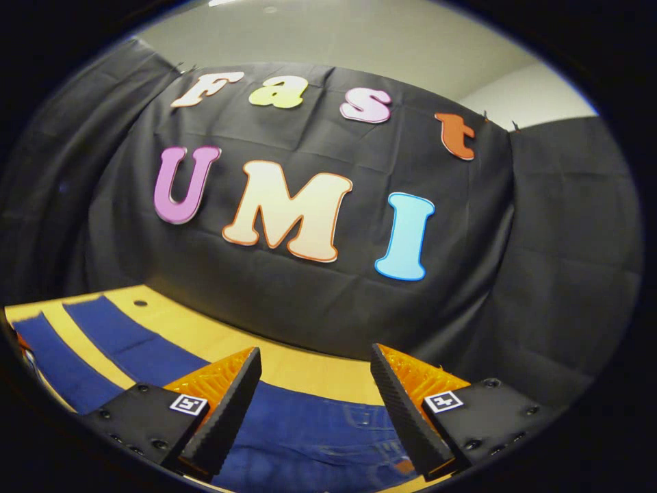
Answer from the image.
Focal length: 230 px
Operator: distance from camera to point (172, 267), in cm?
Robot: approximately 65.1 cm
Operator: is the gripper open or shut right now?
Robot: it's open, with a clear gap between the two fingers.
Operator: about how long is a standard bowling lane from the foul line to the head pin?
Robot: it's about 18 meters, or 60 feet.
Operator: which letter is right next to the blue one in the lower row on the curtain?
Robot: the big cream m with the orange edge is right next to it, on its left.
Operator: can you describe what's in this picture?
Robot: it's a fisheye view past two gripper fingers of a table with blue cloth on it, with a black curtain behind it carrying colorful letters.
